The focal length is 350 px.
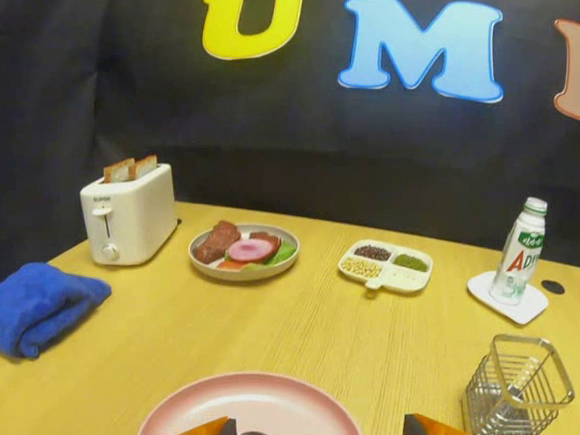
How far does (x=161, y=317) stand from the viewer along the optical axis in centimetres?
45.4

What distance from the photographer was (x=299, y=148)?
34.10 inches

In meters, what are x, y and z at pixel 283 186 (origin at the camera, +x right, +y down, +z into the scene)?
(-0.019, -0.093, 0.909)

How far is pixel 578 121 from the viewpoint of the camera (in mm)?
588

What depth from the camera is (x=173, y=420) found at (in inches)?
10.31

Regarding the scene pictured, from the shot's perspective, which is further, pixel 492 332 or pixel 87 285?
pixel 87 285

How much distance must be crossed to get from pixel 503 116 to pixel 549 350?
633mm

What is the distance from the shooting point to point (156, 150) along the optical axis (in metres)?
1.022

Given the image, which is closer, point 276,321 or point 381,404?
point 381,404

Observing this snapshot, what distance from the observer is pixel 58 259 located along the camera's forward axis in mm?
636

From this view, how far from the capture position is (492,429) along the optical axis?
0.212 m

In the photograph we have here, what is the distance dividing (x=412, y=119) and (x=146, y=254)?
0.643 meters

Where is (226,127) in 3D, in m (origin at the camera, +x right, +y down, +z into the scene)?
(-0.173, -0.284, 0.917)

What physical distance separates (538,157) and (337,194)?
501 millimetres

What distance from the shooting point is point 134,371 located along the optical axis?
1.130 ft

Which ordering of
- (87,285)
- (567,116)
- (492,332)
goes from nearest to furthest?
1. (492,332)
2. (87,285)
3. (567,116)

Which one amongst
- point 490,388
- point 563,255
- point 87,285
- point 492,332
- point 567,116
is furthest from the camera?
point 563,255

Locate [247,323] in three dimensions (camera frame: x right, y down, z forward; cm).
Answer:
(-5.9, 16.0, 44.6)

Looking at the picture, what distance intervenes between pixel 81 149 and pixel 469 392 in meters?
1.288

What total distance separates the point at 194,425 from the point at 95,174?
112.2cm

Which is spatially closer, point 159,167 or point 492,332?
point 492,332

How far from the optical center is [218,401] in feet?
0.964

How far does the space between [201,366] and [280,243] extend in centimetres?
34.1
